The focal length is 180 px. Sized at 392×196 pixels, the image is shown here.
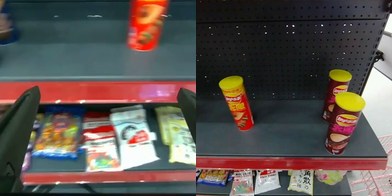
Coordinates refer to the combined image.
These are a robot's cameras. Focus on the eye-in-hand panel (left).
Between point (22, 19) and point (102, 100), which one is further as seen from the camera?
point (22, 19)

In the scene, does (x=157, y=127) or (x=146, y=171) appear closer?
(x=146, y=171)

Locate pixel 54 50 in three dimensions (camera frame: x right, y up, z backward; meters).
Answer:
(-0.102, 0.110, -0.414)

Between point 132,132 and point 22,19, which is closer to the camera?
point 22,19

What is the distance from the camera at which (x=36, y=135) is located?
681 millimetres

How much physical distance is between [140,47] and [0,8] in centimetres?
31.2

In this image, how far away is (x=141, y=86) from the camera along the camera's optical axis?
1.078ft

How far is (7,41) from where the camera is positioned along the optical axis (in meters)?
0.426

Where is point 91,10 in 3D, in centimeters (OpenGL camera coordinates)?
(-2.1, 25.6, -52.3)

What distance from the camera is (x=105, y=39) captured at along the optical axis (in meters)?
0.450

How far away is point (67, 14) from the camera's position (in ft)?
1.754

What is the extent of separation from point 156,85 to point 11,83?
265 millimetres

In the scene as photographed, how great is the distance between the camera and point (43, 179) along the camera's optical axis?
63.2 cm

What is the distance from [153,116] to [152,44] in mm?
450

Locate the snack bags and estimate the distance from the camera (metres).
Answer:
(102, 142), 0.655 metres

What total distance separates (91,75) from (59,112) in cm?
44.5

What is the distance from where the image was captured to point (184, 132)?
0.705 metres

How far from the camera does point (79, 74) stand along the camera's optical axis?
0.343 m
